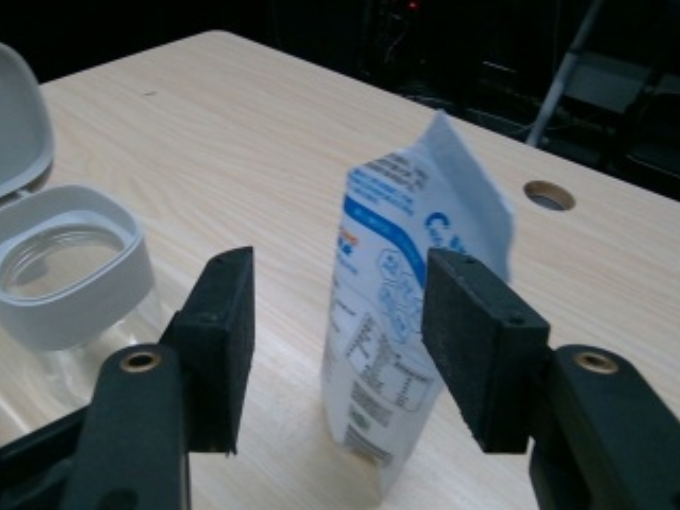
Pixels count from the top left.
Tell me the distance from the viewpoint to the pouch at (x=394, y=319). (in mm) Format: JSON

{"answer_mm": 174}

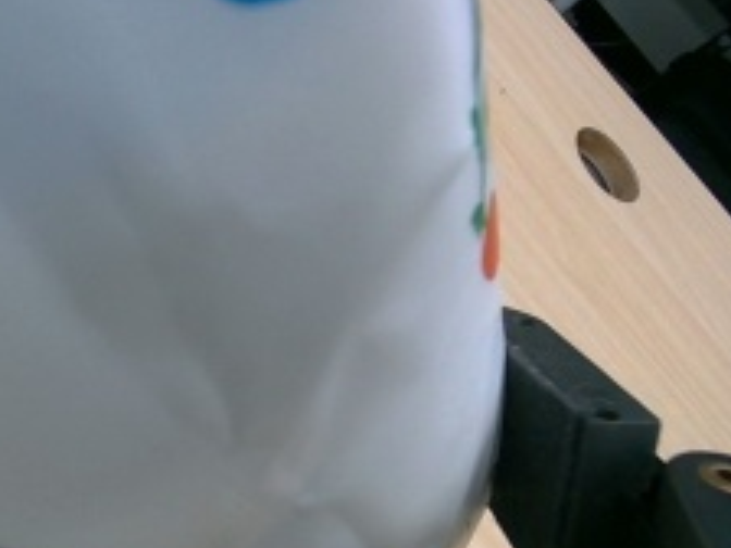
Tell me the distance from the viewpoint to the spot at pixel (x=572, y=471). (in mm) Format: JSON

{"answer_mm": 77}

